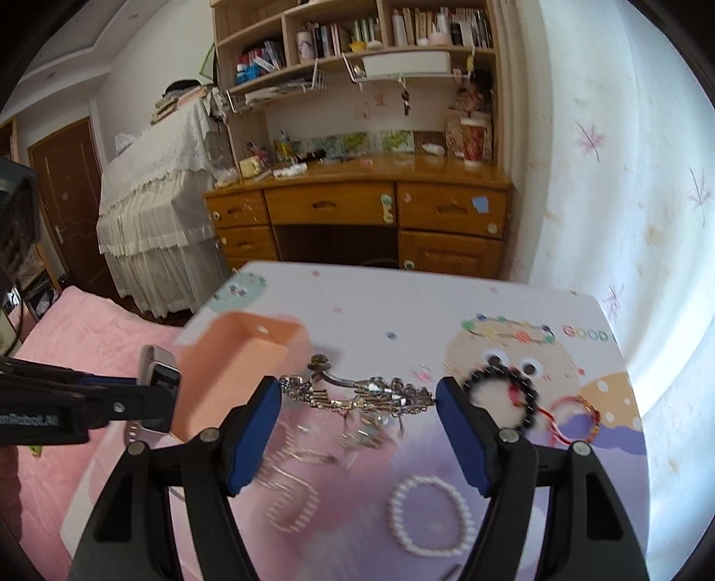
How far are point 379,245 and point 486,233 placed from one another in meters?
0.408

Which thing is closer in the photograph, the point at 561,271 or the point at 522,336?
the point at 522,336

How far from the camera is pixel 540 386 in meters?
0.240

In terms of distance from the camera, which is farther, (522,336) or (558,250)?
(558,250)

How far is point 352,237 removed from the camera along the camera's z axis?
4.035 feet

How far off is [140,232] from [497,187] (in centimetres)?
167.3

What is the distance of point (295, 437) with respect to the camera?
0.780ft

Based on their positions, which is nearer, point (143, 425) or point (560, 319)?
point (143, 425)

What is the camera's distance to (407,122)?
3.347ft

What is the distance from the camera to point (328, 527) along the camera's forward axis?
0.551 ft

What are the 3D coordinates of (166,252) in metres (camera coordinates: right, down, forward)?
(-1.026, -0.296, 1.171)

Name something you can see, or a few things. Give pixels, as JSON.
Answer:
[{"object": "silver hairpiece", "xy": [357, 394]}]

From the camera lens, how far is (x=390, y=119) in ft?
3.404

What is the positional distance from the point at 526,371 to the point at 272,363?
0.296 metres

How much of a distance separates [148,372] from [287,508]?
0.158 metres

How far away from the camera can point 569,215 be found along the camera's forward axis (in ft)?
1.102

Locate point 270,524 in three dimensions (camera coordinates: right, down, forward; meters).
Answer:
(-0.075, 0.184, 0.169)

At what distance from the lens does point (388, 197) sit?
2.537 ft
